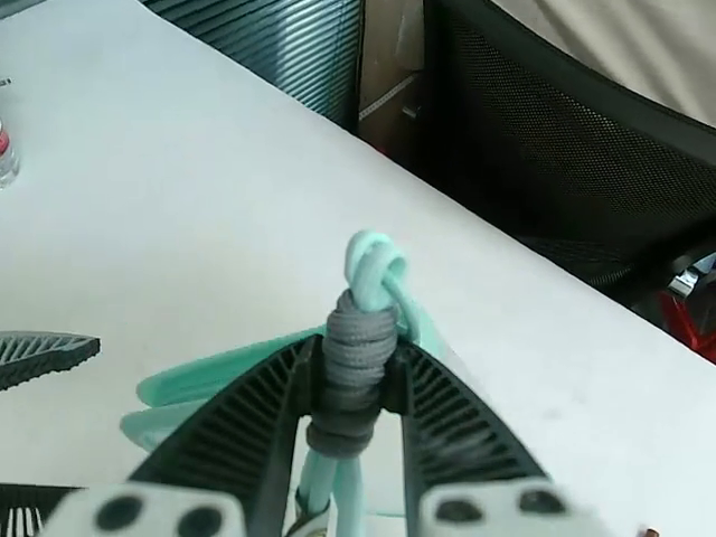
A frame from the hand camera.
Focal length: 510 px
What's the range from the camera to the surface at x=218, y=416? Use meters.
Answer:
From where the picture was taken, the surface at x=218, y=416 is about 0.101 meters away.
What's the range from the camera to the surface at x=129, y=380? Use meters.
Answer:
From where the picture was taken, the surface at x=129, y=380 is about 0.392 meters away.
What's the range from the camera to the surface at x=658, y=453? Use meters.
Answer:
From where the picture was taken, the surface at x=658, y=453 is about 0.430 meters away.
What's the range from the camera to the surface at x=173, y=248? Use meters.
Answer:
From where the picture was taken, the surface at x=173, y=248 is about 0.466 meters away.
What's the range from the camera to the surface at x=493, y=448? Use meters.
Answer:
From where the picture was taken, the surface at x=493, y=448 is about 0.094 meters away.
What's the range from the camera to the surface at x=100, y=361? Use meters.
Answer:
From where the picture was taken, the surface at x=100, y=361 is about 0.397 meters away.
